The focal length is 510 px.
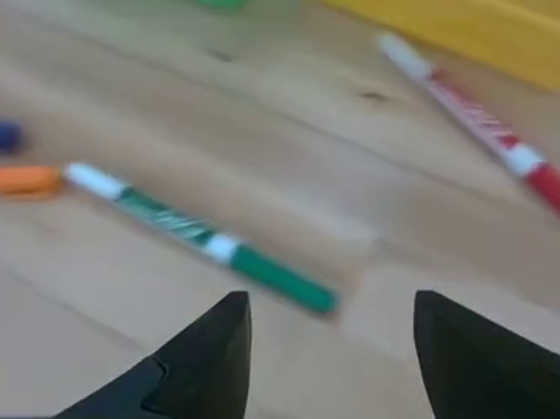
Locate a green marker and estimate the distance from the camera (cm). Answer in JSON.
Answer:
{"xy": [202, 239], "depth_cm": 21.9}

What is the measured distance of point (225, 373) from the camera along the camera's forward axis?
79mm

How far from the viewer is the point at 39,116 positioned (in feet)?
0.83

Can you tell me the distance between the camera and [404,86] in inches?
9.20

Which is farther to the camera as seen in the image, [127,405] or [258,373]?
[258,373]

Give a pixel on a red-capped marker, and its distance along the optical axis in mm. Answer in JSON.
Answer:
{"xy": [504, 139], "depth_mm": 216}

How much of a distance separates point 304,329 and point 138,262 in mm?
82

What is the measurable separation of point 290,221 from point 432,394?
0.14 meters

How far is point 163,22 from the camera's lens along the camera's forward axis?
0.26m

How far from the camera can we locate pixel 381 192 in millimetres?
224

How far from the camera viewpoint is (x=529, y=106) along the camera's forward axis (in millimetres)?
224

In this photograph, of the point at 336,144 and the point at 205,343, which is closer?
the point at 205,343

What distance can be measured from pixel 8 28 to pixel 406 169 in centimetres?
21.7

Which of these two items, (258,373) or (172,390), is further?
(258,373)

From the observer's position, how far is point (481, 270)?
212 millimetres

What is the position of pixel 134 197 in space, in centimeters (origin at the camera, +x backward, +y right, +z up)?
(-22.8, -6.5, 0.5)

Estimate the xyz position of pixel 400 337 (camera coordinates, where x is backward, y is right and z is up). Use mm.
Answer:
(-210, 50, -53)

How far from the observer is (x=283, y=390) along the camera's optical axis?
211mm
